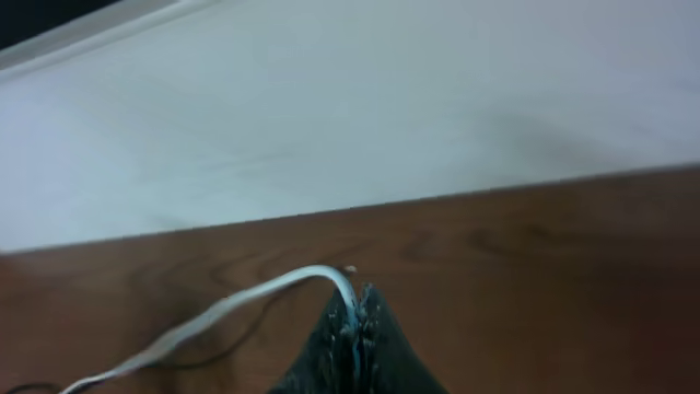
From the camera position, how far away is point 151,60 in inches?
17.36

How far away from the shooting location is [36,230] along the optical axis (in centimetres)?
77.9

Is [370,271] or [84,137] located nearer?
[370,271]

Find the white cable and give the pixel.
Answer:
(219, 312)

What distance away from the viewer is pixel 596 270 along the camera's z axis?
0.405m

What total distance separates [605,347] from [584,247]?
0.383ft

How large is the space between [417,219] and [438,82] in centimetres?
20.8

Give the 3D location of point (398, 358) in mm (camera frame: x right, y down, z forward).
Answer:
(10, 30, 66)

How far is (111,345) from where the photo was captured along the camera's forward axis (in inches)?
23.59

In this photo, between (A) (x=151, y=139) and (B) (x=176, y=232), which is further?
(B) (x=176, y=232)

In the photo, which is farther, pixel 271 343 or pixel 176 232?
pixel 176 232

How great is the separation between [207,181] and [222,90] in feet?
0.618

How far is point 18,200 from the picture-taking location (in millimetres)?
702

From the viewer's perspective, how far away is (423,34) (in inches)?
15.06

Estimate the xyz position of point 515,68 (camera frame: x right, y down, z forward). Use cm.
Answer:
(19.1, -14.4, 39.9)

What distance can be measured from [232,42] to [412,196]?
0.337 metres

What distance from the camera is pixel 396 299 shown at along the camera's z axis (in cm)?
47.1

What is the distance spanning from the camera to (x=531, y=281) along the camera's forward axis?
0.424 metres
